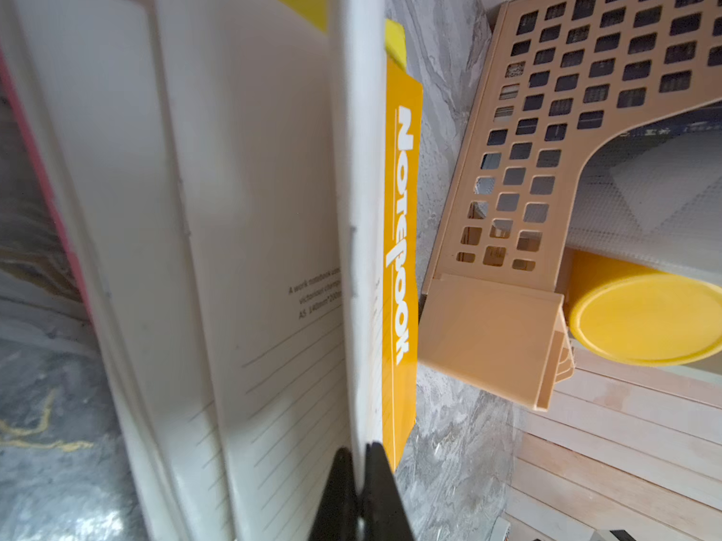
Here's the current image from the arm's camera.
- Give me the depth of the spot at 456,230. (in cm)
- about 25.7 cm
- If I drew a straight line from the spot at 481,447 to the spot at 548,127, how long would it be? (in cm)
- about 42.8 cm
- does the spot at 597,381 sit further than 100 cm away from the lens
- nope
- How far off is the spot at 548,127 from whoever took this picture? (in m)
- about 0.243 m
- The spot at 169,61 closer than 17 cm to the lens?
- yep
